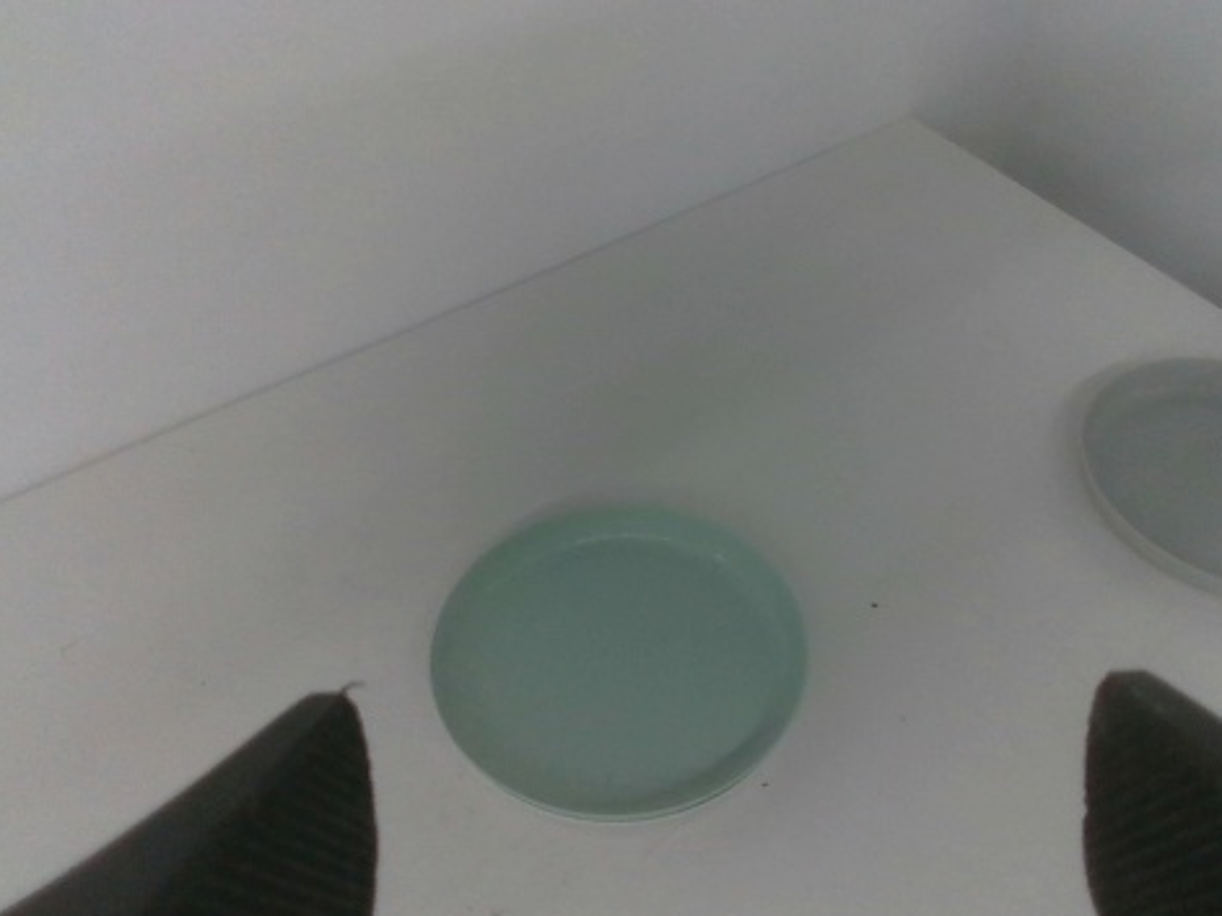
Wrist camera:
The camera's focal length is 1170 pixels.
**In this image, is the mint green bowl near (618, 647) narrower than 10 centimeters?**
No.

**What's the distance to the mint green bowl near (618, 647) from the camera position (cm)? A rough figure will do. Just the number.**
59

